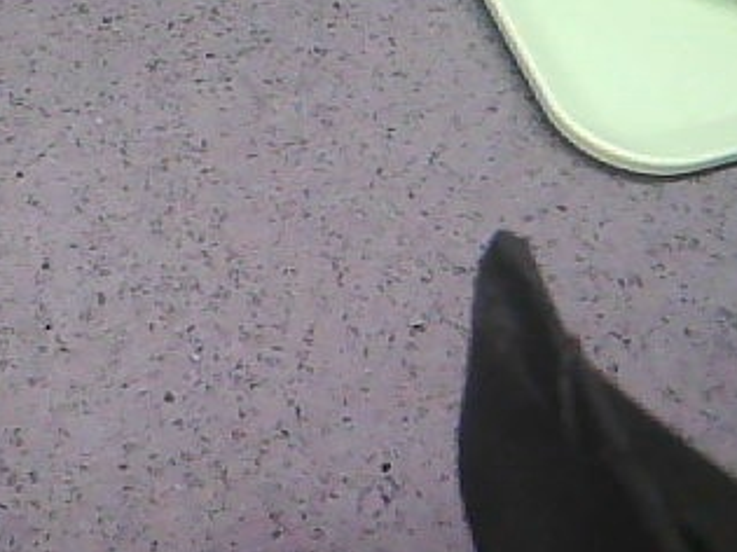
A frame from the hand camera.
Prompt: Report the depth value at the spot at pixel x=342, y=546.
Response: ~11.8 inches

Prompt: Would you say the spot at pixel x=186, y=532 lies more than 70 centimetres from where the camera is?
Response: no

